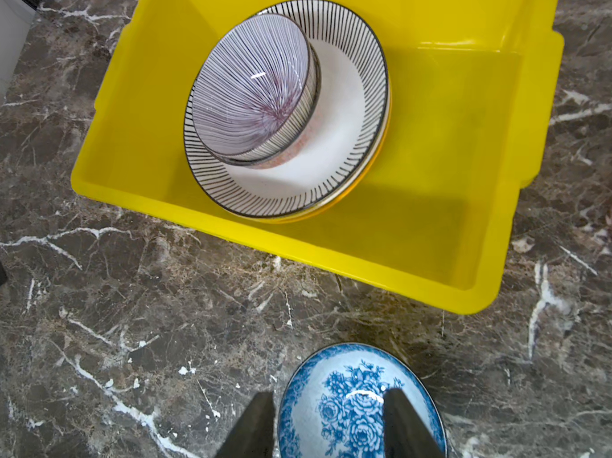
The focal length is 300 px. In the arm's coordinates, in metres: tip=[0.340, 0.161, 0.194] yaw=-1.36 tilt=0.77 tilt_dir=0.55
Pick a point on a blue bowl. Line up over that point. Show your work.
Blue bowl: at (330, 419)
Where the gripper would land: (381, 355)
Gap right in the picture ≈ -0.050 m
Gap up in the picture ≈ -0.053 m
Picture right, in the arm's axes = (cos(yaw), sin(yaw)) = (cos(-1.36), sin(-1.36)) = (0.209, -0.978)
Picture up, in the arm's axes = (-sin(yaw), cos(yaw)) = (0.978, 0.209)
Move = gap right × picture right + gap up × picture up = -0.050 × (0.209, -0.978) + (-0.053) × (0.978, 0.209) = (-0.062, 0.038) m
New position = tip + move = (0.340, 0.161) + (-0.062, 0.038) = (0.278, 0.199) m
Length of the move = √((-0.062)² + 0.038²) = 0.073 m
Lined up before moving (within 0.02 m)? 0.073 ≥ 0.02, so no
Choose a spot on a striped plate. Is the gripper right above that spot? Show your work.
Striped plate: at (282, 192)
Where the gripper would land: (381, 355)
Gap right in the picture ≈ -0.087 m
Gap up in the picture ≈ 0.131 m
Picture right, in the arm's axes = (cos(yaw), sin(yaw)) = (cos(-1.36), sin(-1.36)) = (0.209, -0.978)
Picture up, in the arm's axes = (-sin(yaw), cos(yaw)) = (0.978, 0.209)
Move = gap right × picture right + gap up × picture up = -0.087 × (0.209, -0.978) + 0.131 × (0.978, 0.209) = (0.110, 0.112) m
New position = tip + move = (0.340, 0.161) + (0.110, 0.112) = (0.450, 0.273) m
Length of the move = √(0.110² + 0.112²) = 0.157 m
Lined up (within 0.02 m)? 0.157 ≥ 0.02, so no
